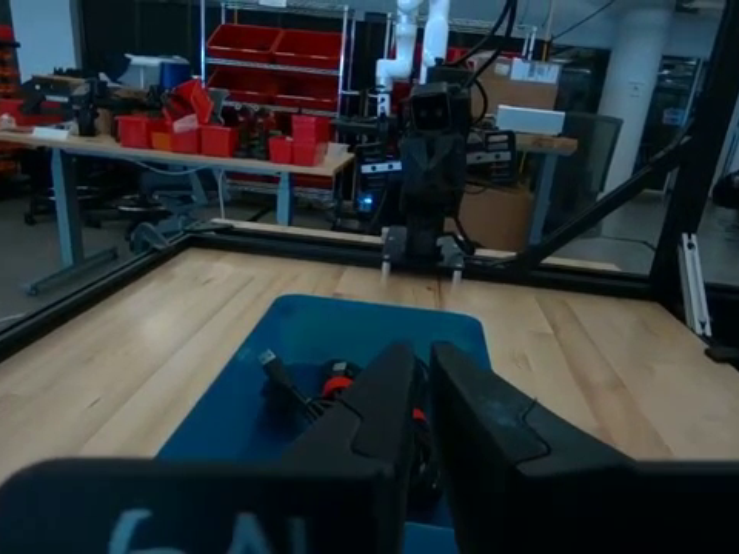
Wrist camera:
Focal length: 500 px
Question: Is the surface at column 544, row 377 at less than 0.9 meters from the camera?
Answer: yep

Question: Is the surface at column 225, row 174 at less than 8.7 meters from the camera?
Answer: yep

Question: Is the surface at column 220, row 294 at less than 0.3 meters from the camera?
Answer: nope

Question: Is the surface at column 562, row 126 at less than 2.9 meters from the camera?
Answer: yep

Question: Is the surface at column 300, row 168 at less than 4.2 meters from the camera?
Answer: yep

